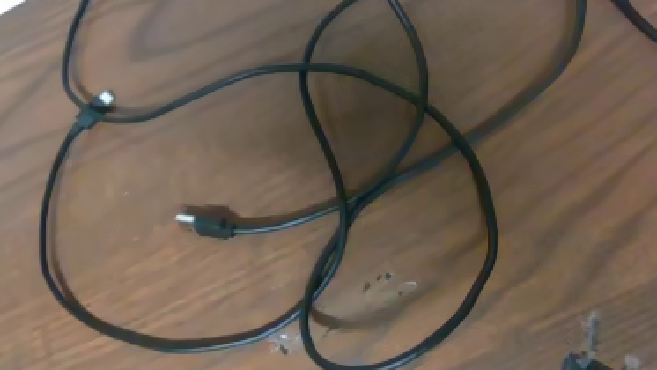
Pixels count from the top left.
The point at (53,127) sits 0.366 m from the camera.
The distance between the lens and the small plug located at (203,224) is 0.316 m.
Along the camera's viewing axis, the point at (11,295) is 0.330 m out.
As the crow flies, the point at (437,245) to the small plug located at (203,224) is 0.127 m.
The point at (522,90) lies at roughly 0.322 m from the camera.
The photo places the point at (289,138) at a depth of 0.335 m.
